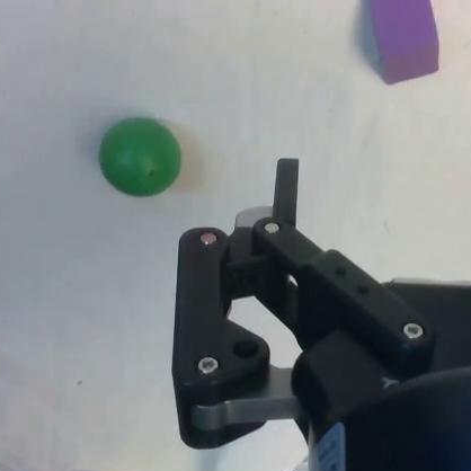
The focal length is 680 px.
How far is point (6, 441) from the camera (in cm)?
59.6
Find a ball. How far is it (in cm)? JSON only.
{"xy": [139, 156], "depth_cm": 36.7}
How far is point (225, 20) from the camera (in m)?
0.359
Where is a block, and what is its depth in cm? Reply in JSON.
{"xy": [403, 37], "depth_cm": 33.4}
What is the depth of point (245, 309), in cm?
49.4
